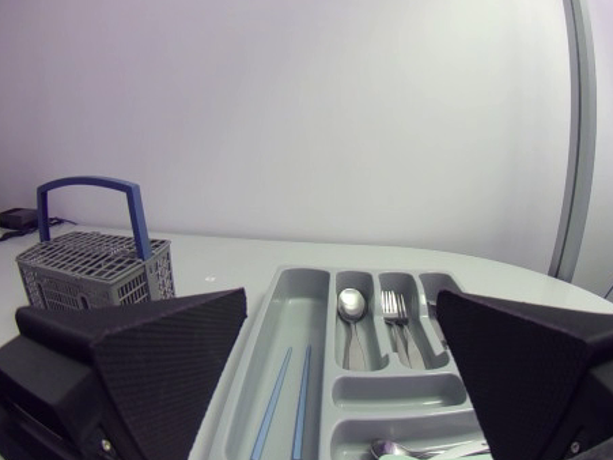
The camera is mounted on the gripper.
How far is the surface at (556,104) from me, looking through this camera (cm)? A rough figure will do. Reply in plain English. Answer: From the viewpoint of this photo, the surface at (556,104) is 64 centimeters away.
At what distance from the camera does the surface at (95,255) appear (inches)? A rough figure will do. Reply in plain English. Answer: The surface at (95,255) appears at a camera distance of 13 inches.
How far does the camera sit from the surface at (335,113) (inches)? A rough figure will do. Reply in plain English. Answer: Along the camera's viewing axis, the surface at (335,113) is 29 inches out.
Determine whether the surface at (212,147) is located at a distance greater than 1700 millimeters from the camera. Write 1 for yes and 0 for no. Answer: 0
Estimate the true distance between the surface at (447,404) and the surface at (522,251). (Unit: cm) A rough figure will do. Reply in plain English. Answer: The distance from the surface at (447,404) to the surface at (522,251) is 76 centimeters.
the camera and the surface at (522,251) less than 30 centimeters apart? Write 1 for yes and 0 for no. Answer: 0
